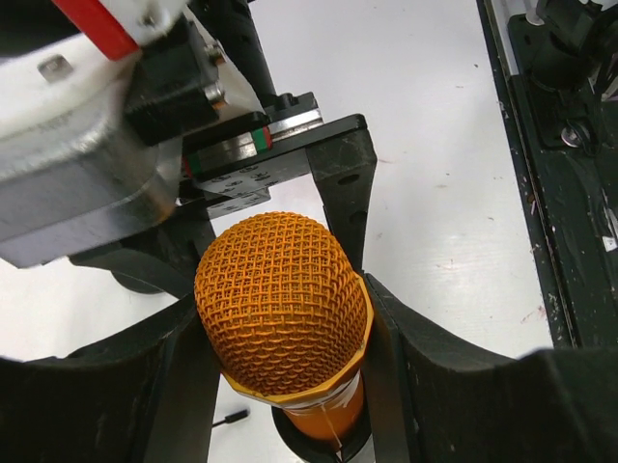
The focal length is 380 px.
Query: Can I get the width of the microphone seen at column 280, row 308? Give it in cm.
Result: Around 6cm
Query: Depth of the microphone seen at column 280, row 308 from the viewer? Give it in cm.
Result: Around 10cm
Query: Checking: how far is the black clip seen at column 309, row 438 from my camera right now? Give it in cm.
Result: Around 17cm
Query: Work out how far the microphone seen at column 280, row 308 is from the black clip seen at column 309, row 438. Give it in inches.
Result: Around 4in
